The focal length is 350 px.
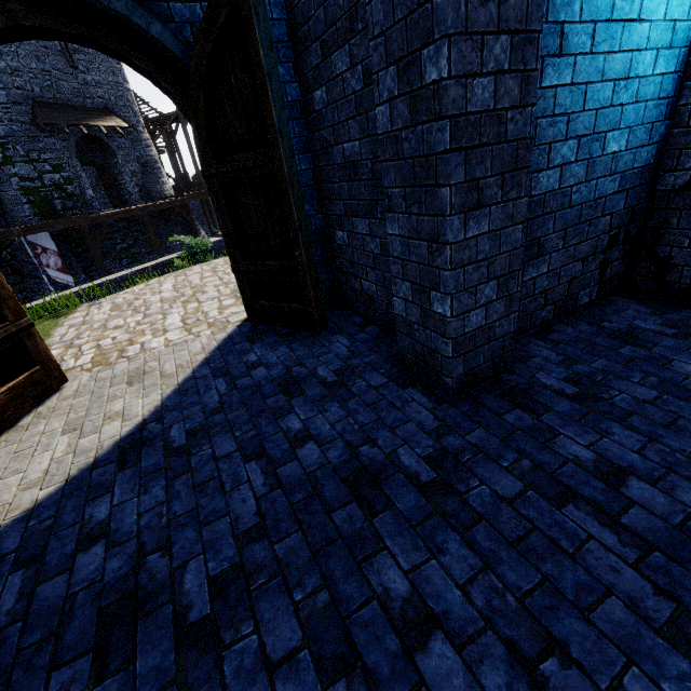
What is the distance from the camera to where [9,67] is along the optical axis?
17.0 meters

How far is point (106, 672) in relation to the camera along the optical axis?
1.63m

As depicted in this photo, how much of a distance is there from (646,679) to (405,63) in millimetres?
3294

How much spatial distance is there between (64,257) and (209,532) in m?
22.6

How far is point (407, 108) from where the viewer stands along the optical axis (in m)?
2.30

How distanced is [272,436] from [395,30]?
2.99 m

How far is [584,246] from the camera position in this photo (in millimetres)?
3629

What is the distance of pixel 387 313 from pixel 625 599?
3.07 meters

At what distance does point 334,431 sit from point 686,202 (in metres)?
4.19

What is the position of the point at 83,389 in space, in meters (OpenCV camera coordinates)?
(-3.17, 0.53, 4.18)

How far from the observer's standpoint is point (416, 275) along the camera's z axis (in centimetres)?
285

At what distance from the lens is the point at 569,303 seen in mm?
3877

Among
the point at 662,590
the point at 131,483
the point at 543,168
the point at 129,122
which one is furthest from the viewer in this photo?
the point at 129,122

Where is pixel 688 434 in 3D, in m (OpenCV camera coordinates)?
(2.28, 0.59, 2.30)

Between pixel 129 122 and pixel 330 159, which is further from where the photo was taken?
pixel 129 122

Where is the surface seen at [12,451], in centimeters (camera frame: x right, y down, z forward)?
(-316, 101, 328)

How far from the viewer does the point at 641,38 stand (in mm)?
2951

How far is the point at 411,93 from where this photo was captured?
2.23 meters

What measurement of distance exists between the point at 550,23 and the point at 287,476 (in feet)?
12.4

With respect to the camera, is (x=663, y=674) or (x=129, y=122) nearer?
(x=663, y=674)

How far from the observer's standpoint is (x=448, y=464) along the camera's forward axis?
2377 mm

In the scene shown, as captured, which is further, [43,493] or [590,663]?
[43,493]

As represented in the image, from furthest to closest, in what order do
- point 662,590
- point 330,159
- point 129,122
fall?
1. point 129,122
2. point 330,159
3. point 662,590
